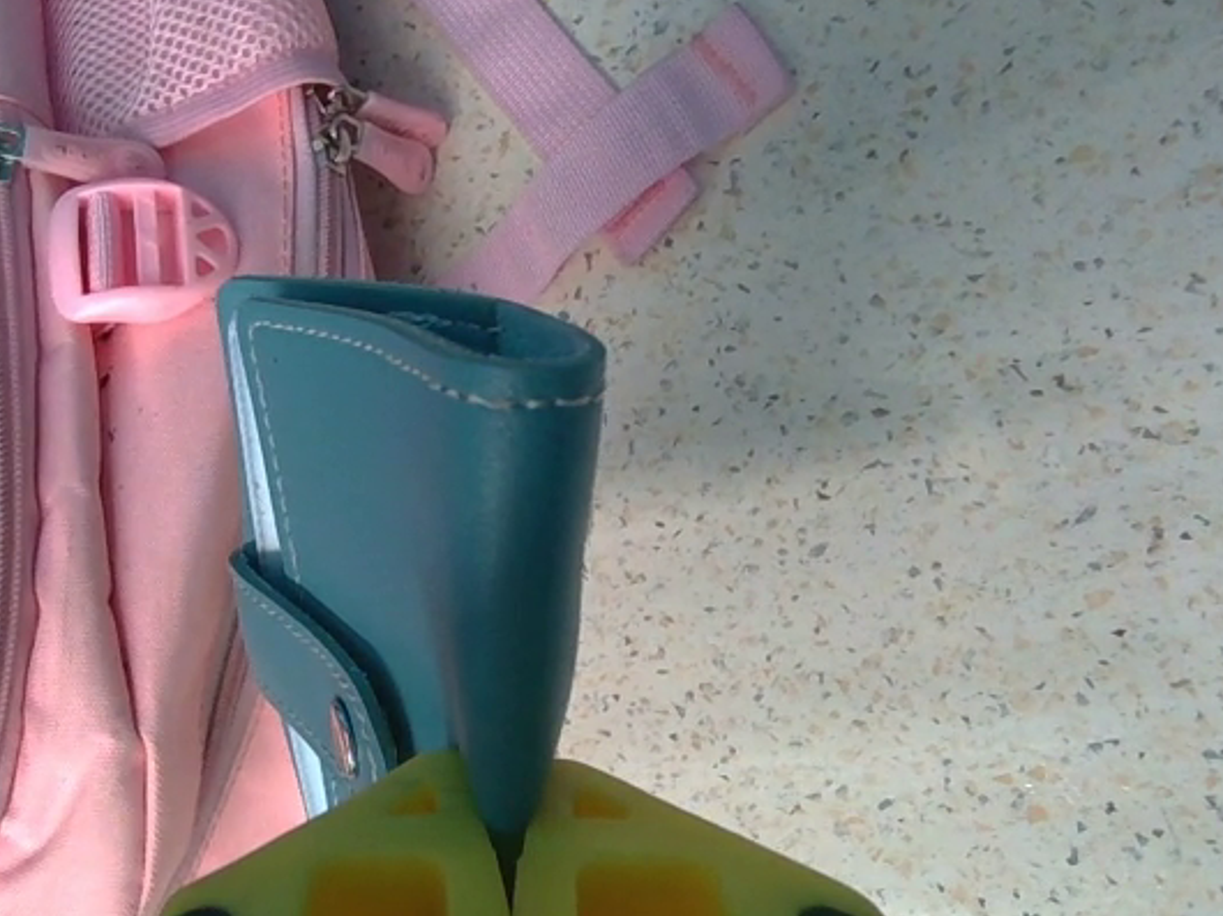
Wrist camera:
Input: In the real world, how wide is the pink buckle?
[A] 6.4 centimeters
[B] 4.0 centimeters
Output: B
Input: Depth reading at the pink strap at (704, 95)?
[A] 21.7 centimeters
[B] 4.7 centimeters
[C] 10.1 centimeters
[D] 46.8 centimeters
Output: A
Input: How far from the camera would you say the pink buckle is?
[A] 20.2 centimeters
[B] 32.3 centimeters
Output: A
